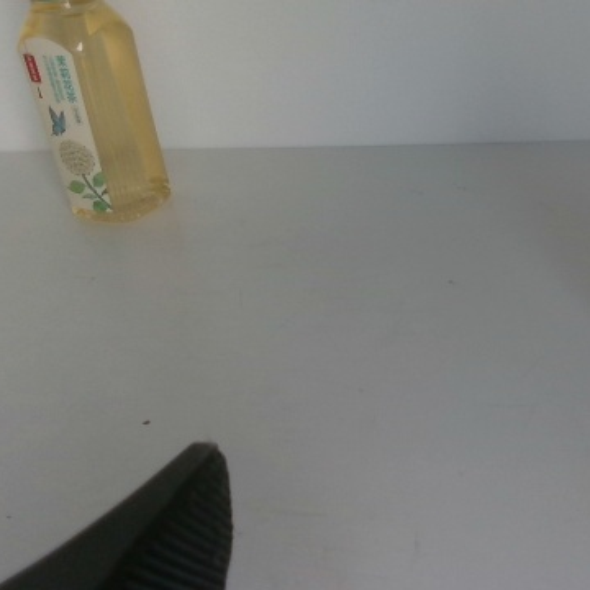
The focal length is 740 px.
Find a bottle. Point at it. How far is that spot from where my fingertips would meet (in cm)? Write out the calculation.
Where the fingertips would meet: at (428, 490), depth: about 11.9 cm
Bottle: at (76, 38), depth: about 46.2 cm
Ahead = object depth - fingertip depth = 46.2 - 11.9 = 34.3 cm
Right of the fingertips: about -20.0 cm
Down from the fingertips: about -19.0 cm
Straight-line distance = sqrt(ahead^2 + right^2 + down^2) = sqrt(34.3^2 + (-20.0)^2 + (-19.0)^2) = 44.0 cm
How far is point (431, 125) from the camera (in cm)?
61.2
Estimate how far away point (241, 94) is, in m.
0.613
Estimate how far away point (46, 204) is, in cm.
56.4
